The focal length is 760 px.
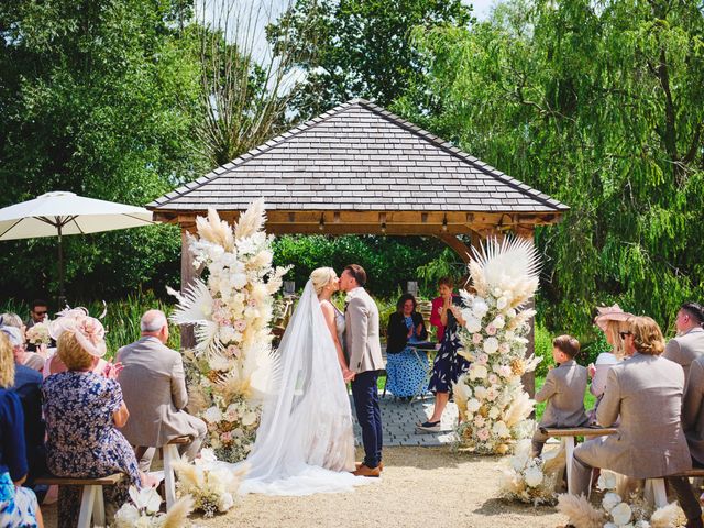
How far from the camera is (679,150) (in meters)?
13.8

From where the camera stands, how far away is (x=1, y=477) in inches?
159

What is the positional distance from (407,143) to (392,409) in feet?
12.4

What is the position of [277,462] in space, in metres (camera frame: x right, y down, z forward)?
(-0.68, 1.81, 6.95)

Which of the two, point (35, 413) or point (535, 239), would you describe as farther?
point (535, 239)

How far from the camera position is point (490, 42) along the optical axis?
14.4 meters

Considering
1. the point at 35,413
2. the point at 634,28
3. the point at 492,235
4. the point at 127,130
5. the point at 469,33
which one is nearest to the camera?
the point at 35,413

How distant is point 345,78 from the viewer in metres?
30.9

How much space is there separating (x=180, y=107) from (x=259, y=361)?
51.4 ft

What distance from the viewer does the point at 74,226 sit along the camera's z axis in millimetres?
10703

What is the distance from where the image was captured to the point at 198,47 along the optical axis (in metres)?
24.5

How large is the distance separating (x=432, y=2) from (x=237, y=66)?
10.1 metres

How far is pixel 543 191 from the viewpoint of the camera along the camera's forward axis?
547 inches

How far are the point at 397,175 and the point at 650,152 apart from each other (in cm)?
582

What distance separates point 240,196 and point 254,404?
260 centimetres

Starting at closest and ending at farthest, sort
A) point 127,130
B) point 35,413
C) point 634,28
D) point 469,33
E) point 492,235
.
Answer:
point 35,413 < point 492,235 < point 634,28 < point 469,33 < point 127,130

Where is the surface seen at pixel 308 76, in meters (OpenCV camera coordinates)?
(-1.64, -7.08, 28.80)

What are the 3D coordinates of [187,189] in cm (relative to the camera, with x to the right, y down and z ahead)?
(-195, -88, 907)

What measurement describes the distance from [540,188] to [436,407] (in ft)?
19.9

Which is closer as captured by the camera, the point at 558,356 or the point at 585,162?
the point at 558,356

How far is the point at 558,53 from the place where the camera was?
1339 cm

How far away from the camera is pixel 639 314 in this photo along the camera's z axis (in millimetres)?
12836

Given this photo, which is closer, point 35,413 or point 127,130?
point 35,413
